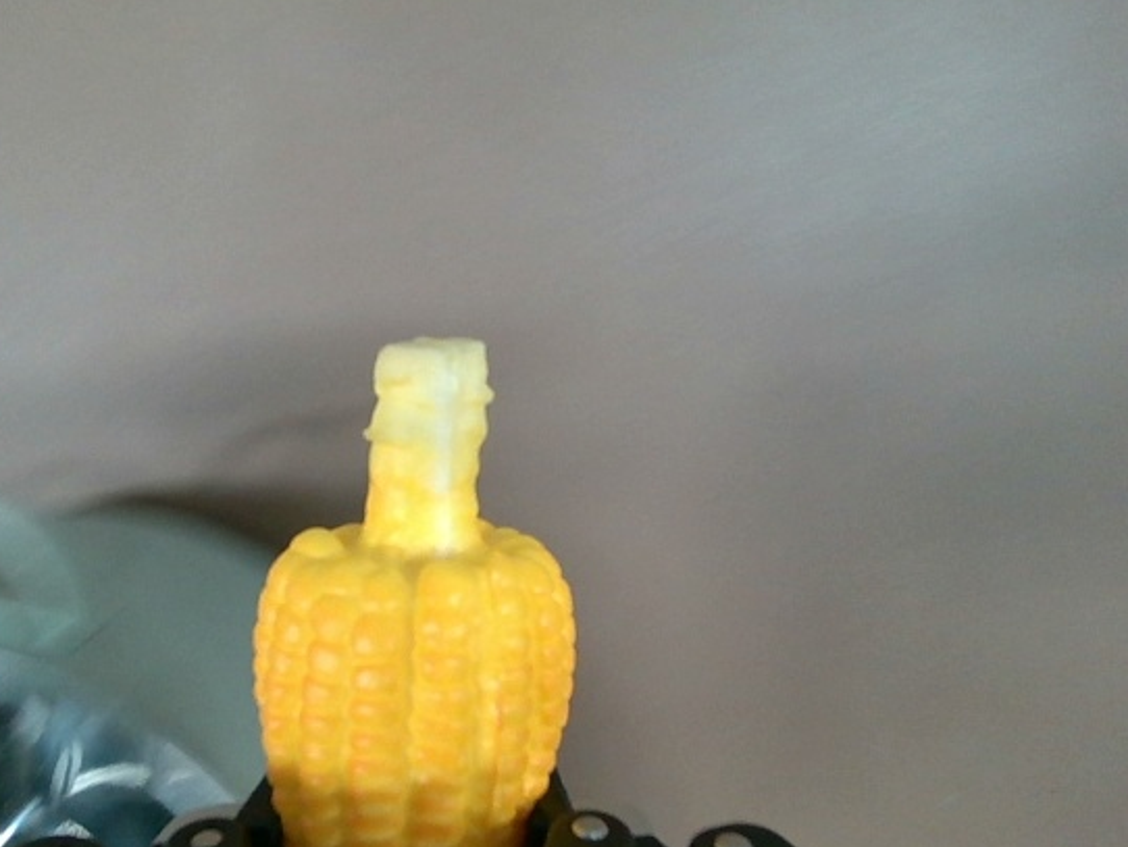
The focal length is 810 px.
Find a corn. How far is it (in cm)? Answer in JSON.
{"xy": [415, 631], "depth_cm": 11.7}
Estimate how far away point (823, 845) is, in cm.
34.9
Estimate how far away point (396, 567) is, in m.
0.123
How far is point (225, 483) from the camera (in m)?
0.332
